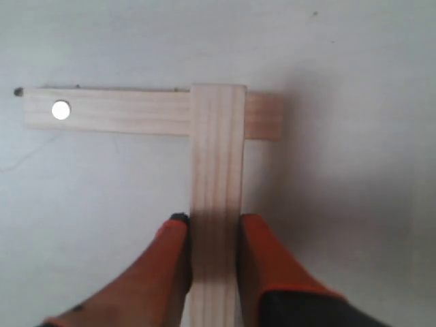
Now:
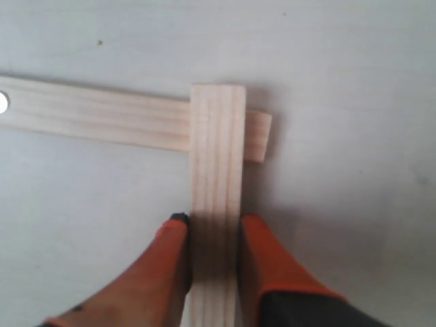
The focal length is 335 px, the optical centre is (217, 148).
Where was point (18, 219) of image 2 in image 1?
[126, 238]
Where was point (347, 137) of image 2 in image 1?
[412, 143]
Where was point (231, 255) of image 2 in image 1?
moved
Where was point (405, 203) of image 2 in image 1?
out of view
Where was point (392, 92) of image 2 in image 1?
out of view
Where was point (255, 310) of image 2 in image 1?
on the gripper
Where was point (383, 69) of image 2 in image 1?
out of view
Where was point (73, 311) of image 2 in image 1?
on the gripper
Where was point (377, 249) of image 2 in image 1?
out of view
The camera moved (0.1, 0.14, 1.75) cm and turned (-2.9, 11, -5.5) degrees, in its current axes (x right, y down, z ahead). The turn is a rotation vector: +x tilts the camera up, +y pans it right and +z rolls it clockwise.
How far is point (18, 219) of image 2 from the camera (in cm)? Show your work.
In image 1: (126, 238)
Lens distortion: small
Without the rotation = (126, 238) rotated by (2.9, -11, 5.5) degrees = (46, 213)
Disparity in x = 46 - 18 = 28 px
Pixels from centre = 46 - 217 = -171 px
Depth = (focal length × move right - pixels from centre × move ahead) / disparity = (335 × 0.1 - (-171) × 1.75) / 28 = (33.5 - (-299.25)) / 28 = 332.75 / 28 = 11.9 cm
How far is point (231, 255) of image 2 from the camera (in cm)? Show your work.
In image 1: it moved, so can't triangulate
Estimated depth ≈ 11.0 cm
